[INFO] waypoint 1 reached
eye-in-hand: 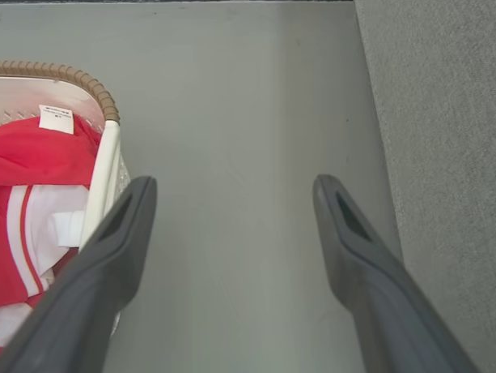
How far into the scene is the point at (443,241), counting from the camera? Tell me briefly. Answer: The depth of the point at (443,241) is 8.3 inches.
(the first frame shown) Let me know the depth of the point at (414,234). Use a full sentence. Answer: Seen from the camera, the point at (414,234) lies at a depth of 9.8 inches.
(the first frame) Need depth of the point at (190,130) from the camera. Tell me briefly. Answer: The depth at the point at (190,130) is 18.1 inches.
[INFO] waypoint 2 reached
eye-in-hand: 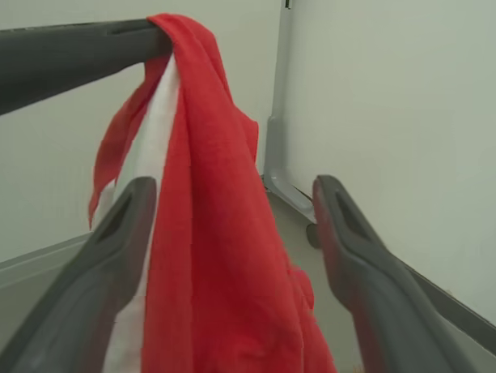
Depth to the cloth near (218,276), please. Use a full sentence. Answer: The z-distance from the camera to the cloth near (218,276) is 6.4 inches.
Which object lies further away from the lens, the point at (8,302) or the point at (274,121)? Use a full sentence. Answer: Of the pair the point at (8,302) and the point at (274,121), the one farther out is the point at (274,121).
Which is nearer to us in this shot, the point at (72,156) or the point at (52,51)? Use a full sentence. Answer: Between the point at (72,156) and the point at (52,51), the one more in the foreground is the point at (52,51).
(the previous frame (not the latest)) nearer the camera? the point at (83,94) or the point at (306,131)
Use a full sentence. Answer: Comparing the point at (83,94) and the point at (306,131), the smaller distance from the camera belongs to the point at (83,94).
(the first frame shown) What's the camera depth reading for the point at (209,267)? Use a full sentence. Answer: The distance between the lens and the point at (209,267) is 15.3 inches.
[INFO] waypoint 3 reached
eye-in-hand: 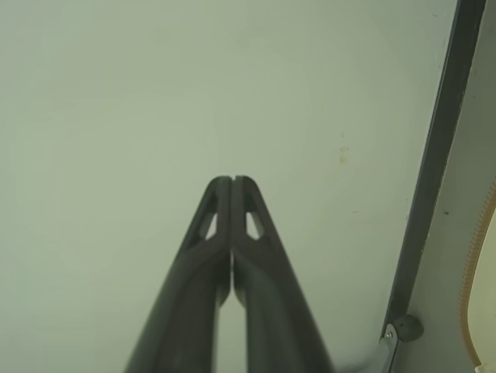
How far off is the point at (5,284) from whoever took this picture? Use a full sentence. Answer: In this image, the depth of the point at (5,284) is roughly 28.9 inches.
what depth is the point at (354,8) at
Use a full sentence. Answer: The point at (354,8) lies at roughly 23.1 inches from the camera.
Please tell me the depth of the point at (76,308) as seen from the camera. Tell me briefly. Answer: The depth of the point at (76,308) is 31.3 inches.
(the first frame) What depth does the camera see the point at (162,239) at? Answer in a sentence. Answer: The distance from the camera to the point at (162,239) comes out to 15.8 inches.
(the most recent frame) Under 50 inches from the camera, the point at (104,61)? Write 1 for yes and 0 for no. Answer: 1
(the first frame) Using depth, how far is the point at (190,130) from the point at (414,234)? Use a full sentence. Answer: The actual distance between the point at (190,130) and the point at (414,234) is close to 11.4 inches.
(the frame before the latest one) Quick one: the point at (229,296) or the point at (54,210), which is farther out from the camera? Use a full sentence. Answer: From the camera's viewpoint, the farther of the point at (54,210) and the point at (229,296) is the point at (54,210).
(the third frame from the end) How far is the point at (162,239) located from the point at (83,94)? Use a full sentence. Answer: The point at (162,239) and the point at (83,94) sit about 6.4 inches from each other.
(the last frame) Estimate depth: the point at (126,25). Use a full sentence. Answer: The z-distance from the camera to the point at (126,25) is 21.7 inches.
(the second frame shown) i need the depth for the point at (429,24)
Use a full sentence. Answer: From the look of it, the point at (429,24) is 24.8 inches from the camera.
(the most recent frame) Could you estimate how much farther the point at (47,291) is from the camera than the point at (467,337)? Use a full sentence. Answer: Subtracting the depth of the point at (467,337) from that of the point at (47,291) gives 9.7 inches.
